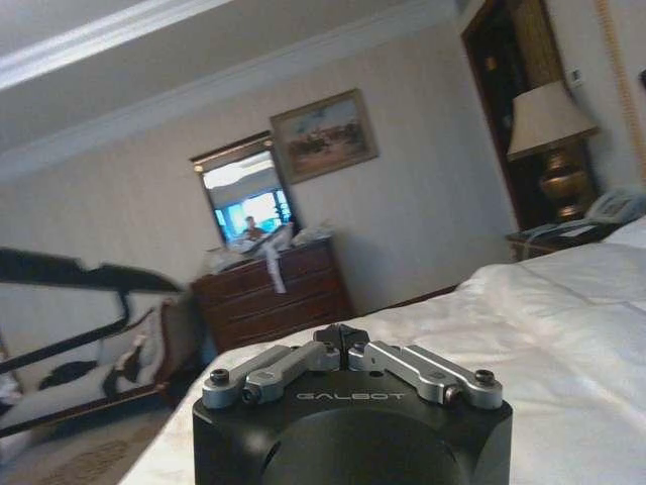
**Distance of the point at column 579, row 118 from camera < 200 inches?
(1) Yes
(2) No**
1

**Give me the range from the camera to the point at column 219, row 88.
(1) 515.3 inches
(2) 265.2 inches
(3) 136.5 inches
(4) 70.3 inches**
3

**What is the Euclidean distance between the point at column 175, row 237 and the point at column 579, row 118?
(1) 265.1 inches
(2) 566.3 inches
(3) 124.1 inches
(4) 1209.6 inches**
3

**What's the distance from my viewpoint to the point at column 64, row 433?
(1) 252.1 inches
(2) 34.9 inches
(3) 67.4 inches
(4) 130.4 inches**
4

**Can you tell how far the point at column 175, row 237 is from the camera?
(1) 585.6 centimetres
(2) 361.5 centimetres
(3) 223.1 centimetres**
2

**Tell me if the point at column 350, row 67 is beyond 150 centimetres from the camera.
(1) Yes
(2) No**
1

